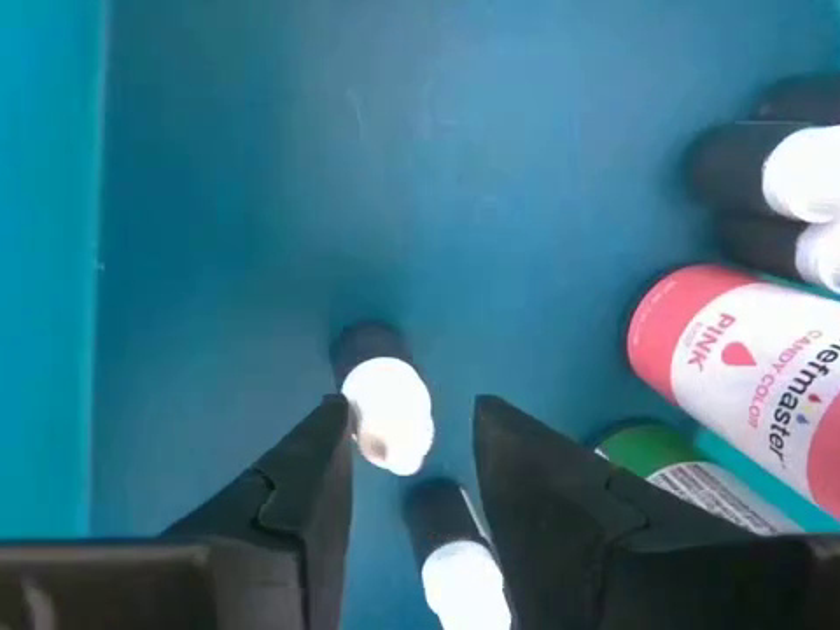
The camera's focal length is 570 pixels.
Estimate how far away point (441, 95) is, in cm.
12.7
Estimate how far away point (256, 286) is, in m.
0.136
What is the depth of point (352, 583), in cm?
16.6
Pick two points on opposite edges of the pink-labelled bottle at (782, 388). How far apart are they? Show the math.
Physical span: about 3.5 cm
Edge pixels: (760, 465), (811, 294)
Span in pixels = sqrt((811 - 760)^2 + (465 - 294)^2) = 178 px
